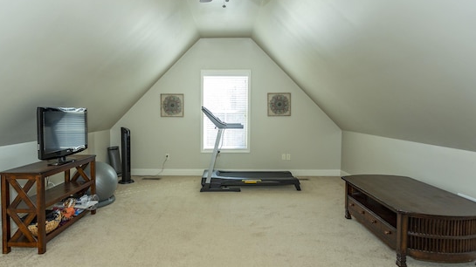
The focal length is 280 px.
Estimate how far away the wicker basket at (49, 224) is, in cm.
276.8
